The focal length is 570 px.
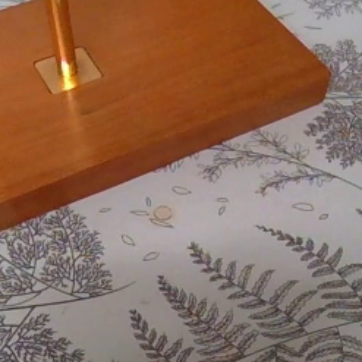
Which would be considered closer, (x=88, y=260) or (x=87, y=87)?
(x=88, y=260)

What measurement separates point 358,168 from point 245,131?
0.052 metres

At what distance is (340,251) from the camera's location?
0.757 ft

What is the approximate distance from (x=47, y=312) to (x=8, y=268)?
26 millimetres

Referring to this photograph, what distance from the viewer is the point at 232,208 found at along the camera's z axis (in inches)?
9.57

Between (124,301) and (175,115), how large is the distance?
0.086m

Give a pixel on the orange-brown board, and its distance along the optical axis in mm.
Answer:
[69, 103], 256 mm

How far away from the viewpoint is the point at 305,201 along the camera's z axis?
247 mm

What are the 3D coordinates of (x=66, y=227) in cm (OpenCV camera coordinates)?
(-4.8, 2.0, 23.5)

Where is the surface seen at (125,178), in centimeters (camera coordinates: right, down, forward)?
(-2.4, -0.1, 24.9)

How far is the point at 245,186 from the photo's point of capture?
251mm

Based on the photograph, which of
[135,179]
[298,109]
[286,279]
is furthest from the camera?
[298,109]

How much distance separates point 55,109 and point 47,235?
58 millimetres

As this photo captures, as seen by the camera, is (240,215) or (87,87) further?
(87,87)

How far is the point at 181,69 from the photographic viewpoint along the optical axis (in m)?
0.272

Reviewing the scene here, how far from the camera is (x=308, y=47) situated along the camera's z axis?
1.019ft

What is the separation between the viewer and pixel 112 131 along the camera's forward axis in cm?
24.7

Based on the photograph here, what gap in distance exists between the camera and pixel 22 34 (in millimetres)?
286
